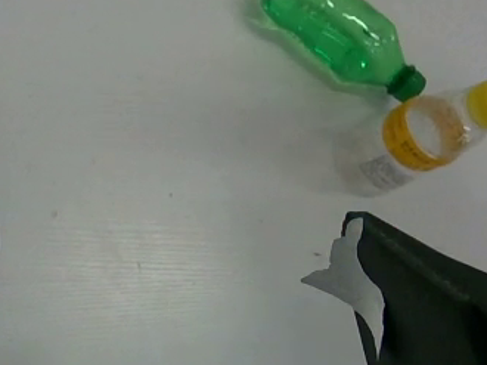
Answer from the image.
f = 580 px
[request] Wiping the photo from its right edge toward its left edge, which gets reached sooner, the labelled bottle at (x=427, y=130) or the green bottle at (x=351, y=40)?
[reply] the labelled bottle
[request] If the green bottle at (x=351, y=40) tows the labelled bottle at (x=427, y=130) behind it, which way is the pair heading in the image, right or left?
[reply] left
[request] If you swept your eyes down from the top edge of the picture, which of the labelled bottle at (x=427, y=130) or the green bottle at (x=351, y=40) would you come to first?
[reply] the green bottle
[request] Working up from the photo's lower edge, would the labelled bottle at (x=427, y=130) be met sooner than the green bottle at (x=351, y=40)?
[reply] yes
